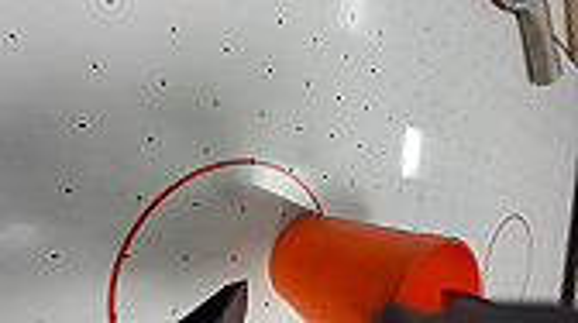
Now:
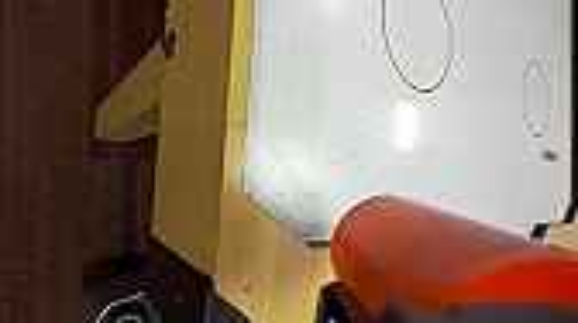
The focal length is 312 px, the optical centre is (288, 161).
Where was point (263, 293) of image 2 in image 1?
out of view
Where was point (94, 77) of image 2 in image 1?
out of view
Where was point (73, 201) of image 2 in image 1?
out of view
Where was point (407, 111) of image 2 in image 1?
out of view
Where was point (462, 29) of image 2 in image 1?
hidden
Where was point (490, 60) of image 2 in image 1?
hidden
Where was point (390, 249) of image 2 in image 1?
out of view
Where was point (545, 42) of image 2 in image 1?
[536, 179]
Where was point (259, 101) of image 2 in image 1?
out of view
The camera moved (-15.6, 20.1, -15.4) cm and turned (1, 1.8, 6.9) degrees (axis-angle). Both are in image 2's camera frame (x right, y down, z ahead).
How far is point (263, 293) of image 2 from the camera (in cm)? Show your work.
Same point in image 1: out of view, so can't triangulate
Depth: about 18.1 cm
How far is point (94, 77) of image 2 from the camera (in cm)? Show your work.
Same point in image 1: out of view, so can't triangulate
Depth: about 82.0 cm
